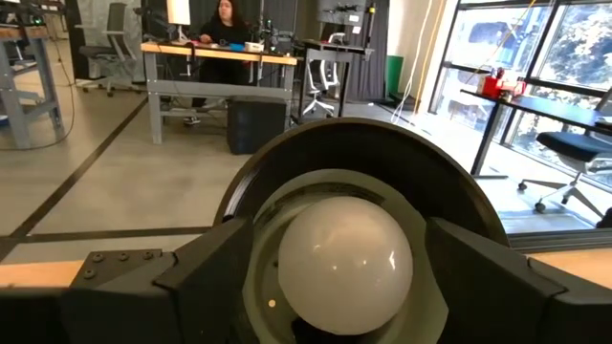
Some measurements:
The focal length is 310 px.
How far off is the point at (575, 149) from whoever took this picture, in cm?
about 222.4 centimeters
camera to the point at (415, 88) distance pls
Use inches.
about 206.4 inches
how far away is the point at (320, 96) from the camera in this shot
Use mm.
about 3970 millimeters
